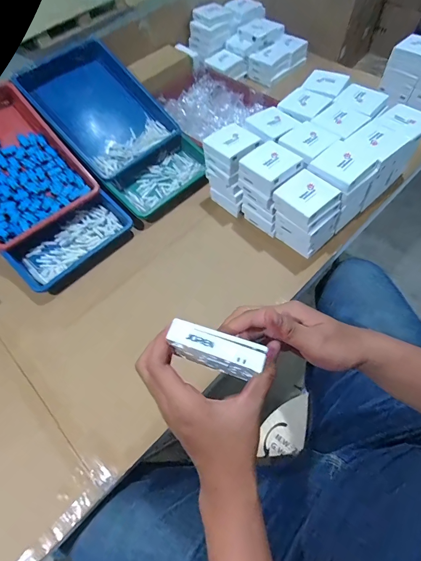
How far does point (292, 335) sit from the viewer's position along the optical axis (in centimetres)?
29.3

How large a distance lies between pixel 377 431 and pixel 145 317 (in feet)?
1.371

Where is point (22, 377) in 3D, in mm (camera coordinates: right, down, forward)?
(-327, 168, 549)

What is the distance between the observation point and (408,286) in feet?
5.260

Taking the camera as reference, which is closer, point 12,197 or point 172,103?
point 12,197

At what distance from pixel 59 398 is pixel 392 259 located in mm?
1669

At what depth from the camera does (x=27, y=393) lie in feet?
1.748

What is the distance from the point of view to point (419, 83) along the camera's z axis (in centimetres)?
76.2

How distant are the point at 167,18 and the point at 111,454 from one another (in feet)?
3.514

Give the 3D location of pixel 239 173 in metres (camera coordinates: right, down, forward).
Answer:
(0.057, -0.207, 0.616)

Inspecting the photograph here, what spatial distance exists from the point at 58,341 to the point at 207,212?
0.408 metres

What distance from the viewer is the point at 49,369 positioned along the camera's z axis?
0.552 m

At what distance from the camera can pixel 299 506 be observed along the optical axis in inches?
14.85

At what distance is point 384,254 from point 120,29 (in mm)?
1496

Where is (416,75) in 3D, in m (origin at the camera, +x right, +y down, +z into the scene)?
(0.488, -0.485, 0.751)

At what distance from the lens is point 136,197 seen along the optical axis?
2.380ft

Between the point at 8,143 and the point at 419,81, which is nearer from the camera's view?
the point at 8,143

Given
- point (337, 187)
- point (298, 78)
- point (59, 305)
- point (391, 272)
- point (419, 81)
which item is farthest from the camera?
point (391, 272)

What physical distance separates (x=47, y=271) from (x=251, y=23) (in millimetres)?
886

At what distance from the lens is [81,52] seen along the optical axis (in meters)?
0.725

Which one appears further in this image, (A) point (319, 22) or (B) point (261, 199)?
(A) point (319, 22)

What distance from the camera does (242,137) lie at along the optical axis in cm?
62.6

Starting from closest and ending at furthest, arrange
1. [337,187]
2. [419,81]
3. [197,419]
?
[197,419]
[337,187]
[419,81]
